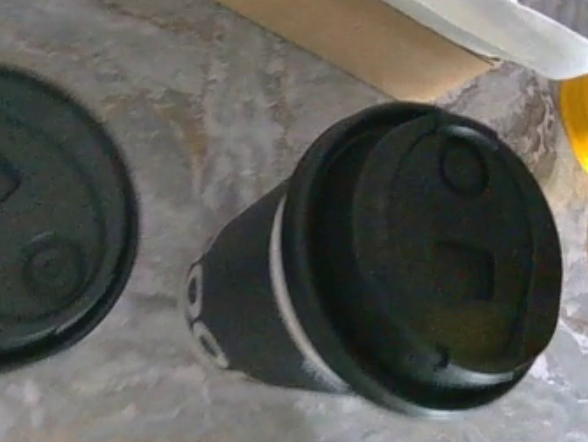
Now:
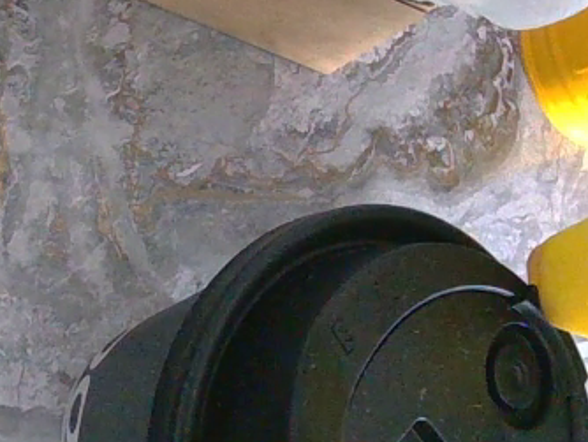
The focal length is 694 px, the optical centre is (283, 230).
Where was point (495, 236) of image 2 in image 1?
hidden
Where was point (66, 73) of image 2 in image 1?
[243, 87]
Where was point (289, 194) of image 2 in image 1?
hidden
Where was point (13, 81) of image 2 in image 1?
[211, 88]
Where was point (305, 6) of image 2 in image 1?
[409, 55]
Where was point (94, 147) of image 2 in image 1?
[258, 138]
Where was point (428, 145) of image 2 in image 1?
hidden
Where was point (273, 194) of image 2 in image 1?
hidden
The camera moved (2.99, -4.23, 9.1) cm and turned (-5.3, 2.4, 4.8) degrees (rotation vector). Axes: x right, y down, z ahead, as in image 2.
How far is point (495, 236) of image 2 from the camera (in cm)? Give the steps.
In image 1: hidden, so can't triangulate
Estimated depth ≈ 30.8 cm
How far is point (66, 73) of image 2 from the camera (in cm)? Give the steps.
In image 1: (243, 87)
Lens distortion: small
With the camera's turn undone = (243, 87) rotated by (5.3, -2.4, -4.8) degrees = (198, 23)
Disparity in x = 198 - 66 = 132 px
Pixels from centre = 198 - 283 = -85 px
Depth = (focal length × move right - pixels from centre × move ahead) / disparity = (694 × 2.99 - (-85) × 9.1) / 132 = (2075.06 - (-773.5)) / 132 = 2848.56 / 132 = 21.6 cm
